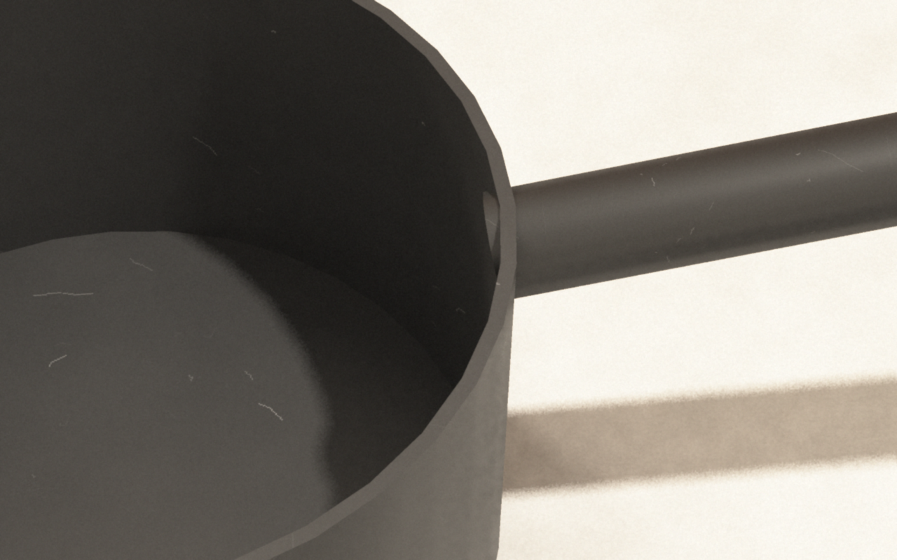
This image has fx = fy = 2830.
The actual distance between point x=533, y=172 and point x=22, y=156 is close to 5 inches.
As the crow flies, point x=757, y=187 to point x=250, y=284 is 6 inches.
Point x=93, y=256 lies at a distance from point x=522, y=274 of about 6 inches.
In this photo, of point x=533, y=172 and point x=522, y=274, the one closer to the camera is point x=522, y=274.
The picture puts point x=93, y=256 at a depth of 26 inches.
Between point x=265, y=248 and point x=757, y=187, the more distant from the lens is point x=265, y=248.
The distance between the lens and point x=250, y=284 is 26 inches.
